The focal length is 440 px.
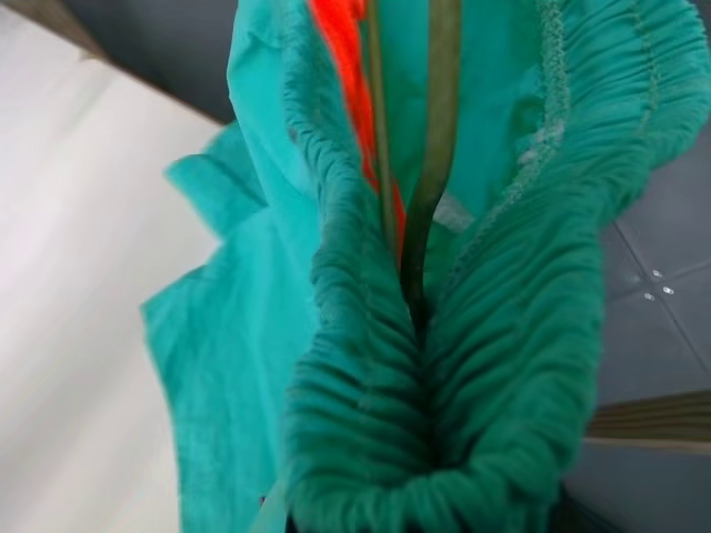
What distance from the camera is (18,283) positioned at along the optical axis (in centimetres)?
31.1

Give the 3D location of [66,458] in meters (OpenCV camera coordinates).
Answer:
(-0.170, 0.115, 0.260)

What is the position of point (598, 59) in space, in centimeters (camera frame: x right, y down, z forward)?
(5.8, -4.8, 10.1)

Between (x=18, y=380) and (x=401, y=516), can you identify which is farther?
(x=18, y=380)

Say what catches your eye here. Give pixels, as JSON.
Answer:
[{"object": "thin olive wire", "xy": [439, 121]}]

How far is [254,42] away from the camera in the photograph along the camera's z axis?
0.152m

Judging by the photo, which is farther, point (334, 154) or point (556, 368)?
point (334, 154)

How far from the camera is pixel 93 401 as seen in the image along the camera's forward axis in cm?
26.9

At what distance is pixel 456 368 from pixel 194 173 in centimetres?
22.4

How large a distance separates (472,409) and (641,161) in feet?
0.186

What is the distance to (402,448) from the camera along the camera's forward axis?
0.228ft

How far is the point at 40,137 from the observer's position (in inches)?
14.16

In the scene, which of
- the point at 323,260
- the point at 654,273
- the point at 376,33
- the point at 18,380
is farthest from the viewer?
the point at 654,273

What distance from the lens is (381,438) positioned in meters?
0.069

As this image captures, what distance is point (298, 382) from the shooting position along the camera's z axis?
7.2 cm

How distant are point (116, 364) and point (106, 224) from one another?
10.4 cm

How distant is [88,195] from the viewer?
327 mm
